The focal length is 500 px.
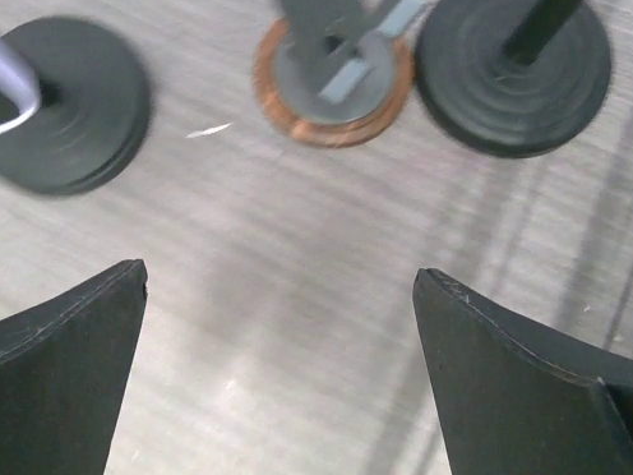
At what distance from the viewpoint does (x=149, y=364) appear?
0.273 metres

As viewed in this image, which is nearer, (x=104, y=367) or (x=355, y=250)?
(x=104, y=367)

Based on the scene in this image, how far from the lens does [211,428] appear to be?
0.269m

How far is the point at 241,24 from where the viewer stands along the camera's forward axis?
30.1 centimetres

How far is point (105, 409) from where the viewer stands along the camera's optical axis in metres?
0.117

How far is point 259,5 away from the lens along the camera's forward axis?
303 mm

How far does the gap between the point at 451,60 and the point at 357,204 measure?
0.096 meters

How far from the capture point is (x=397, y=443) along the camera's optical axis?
0.269m

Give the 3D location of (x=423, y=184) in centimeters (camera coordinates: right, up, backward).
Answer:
(6.1, 3.0, -28.9)

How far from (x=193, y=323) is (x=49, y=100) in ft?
0.494

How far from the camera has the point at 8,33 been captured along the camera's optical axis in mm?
285

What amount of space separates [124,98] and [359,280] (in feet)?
0.557

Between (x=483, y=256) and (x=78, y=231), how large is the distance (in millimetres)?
231

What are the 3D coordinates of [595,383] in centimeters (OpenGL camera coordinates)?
(3.5, -1.8, -6.6)

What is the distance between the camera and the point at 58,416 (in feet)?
0.307

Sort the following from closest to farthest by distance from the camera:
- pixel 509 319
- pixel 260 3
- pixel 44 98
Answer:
1. pixel 509 319
2. pixel 44 98
3. pixel 260 3

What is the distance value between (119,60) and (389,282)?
0.666 feet

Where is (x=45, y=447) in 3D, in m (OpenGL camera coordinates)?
(-0.049, -0.038, -0.089)

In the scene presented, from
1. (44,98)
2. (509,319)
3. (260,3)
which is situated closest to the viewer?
(509,319)

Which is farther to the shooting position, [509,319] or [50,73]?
[50,73]

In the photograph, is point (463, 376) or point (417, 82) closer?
point (463, 376)

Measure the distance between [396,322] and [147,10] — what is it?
0.242 meters

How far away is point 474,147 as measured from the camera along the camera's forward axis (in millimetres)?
288
